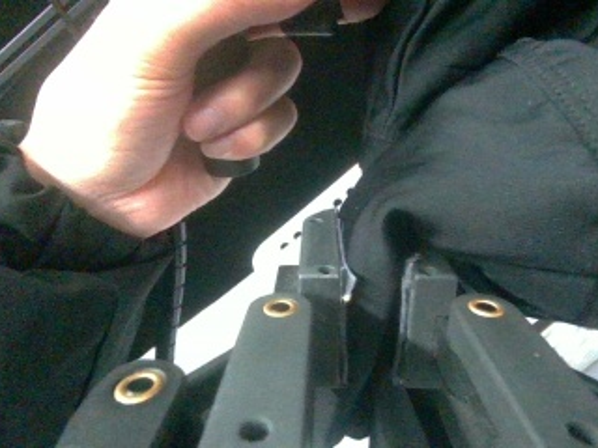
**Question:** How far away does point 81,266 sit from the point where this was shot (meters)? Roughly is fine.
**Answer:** Relative to the camera, point 81,266 sits at a depth of 0.16 m.

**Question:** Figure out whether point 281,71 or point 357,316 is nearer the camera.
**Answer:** Between point 357,316 and point 281,71, the one closer to the camera is point 357,316.

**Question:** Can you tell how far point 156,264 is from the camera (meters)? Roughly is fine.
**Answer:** From the look of it, point 156,264 is 0.19 m from the camera.

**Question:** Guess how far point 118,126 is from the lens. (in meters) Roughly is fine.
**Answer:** The distance between the lens and point 118,126 is 0.13 m.

